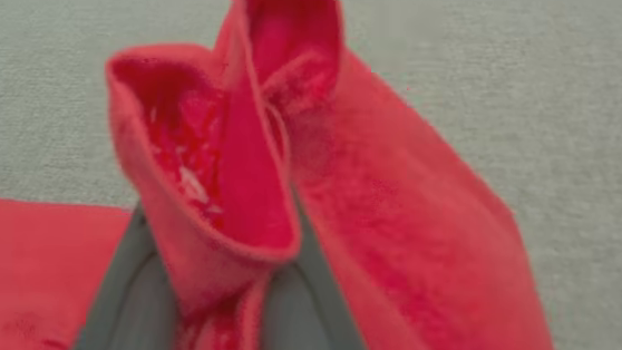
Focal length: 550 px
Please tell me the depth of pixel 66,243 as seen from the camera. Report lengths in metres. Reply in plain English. The camera sees pixel 66,243 at a depth of 0.181 m.
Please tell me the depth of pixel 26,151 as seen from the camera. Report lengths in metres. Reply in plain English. The camera sees pixel 26,151 at a depth of 0.223 m.
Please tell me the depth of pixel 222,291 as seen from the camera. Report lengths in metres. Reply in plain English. The camera sees pixel 222,291 at a depth of 0.076 m.
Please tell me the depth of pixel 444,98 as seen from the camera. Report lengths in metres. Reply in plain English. The camera sees pixel 444,98 at a depth of 0.233 m.
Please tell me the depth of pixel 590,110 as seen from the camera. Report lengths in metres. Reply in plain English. The camera sees pixel 590,110 at a depth of 0.225 m.
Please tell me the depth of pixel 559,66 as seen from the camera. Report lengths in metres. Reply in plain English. The camera sees pixel 559,66 at a depth of 0.246 m.
